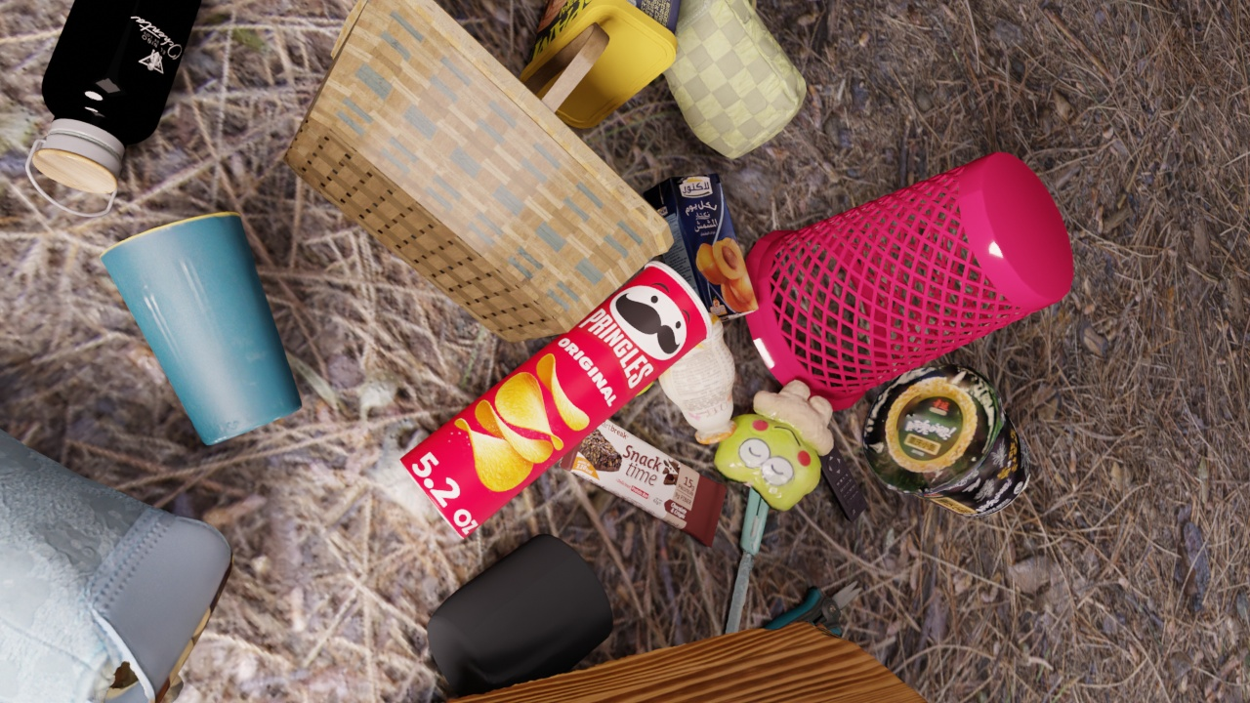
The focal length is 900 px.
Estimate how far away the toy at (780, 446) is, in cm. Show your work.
Edges: (803, 382), (734, 480)
Real size parallel to the image plane ≈ 10.3 cm
Size in pixels = √((803 - 734)² + (480 - 382)²) = 120 px
Distance = focal length · real size / size in pixels = 900 · 10.3 / 120 = 77.2 cm
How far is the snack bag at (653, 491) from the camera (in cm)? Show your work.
Edges: (581, 443), (718, 519)
Real size parallel to the image plane ≈ 12.6 cm
Size in pixels = √((718 - 581)² + (519 - 443)²) = 157 px
Distance = focal length · real size / size in pixels = 900 · 12.6 / 157 = 72.2 cm
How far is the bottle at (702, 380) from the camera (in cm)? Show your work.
Edges: (712, 317), (712, 444)
Real size parallel to the image plane ≈ 10.5 cm
Size in pixels = 444 - 317 = 127 px
Distance = focal length · real size / size in pixels = 900 · 10.5 / 127 = 74.4 cm
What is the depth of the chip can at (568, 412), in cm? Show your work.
Edges: (430, 500), (688, 286)
Real size parallel to the image plane ≈ 22.8 cm
Size in pixels = √((688 - 430)² + (500 - 286)²) = 335 px
Distance = focal length · real size / size in pixels = 900 · 22.8 / 335 = 61.3 cm
